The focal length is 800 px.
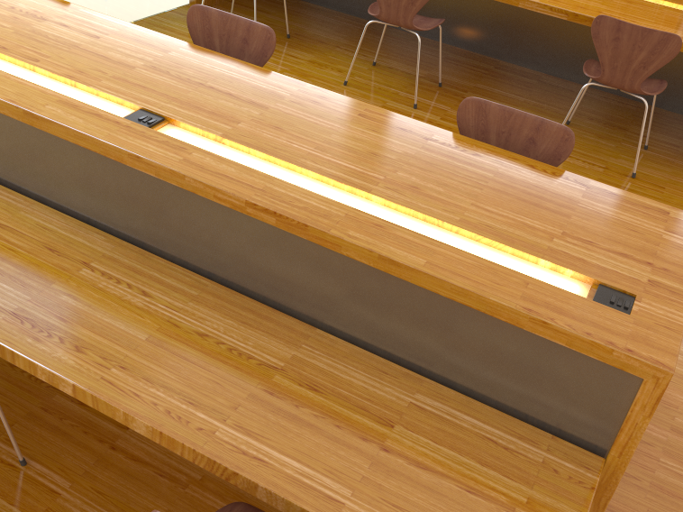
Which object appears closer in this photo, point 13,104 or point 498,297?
point 498,297

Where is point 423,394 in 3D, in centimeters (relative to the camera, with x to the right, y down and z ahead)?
(21, 35, 204)

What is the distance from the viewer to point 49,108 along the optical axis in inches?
92.1

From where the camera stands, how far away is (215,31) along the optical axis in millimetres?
2969

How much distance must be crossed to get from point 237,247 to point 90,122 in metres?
0.59

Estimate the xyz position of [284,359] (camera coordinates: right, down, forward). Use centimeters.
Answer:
(-15, 27, 207)

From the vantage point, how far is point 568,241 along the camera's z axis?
6.97 ft

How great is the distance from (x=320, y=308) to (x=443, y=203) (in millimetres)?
445

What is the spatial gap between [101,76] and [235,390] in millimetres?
1208

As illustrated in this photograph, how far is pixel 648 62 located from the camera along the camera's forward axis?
3521mm

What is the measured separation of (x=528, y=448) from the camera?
6.36ft

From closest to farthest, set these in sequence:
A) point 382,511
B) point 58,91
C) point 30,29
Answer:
point 382,511 → point 58,91 → point 30,29

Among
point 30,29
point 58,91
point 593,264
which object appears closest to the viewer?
point 593,264

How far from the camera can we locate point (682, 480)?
2.31 metres

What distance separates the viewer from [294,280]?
2.16 meters

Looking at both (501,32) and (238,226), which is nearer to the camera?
(238,226)

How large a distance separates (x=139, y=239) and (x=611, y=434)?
1405 mm

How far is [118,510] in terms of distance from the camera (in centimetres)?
234

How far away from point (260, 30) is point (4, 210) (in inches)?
43.3

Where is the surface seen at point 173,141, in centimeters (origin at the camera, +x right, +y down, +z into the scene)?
(-48, -33, 228)

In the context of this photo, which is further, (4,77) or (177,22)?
(177,22)

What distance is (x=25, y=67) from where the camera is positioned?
8.46 feet

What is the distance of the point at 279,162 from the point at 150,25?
267 cm
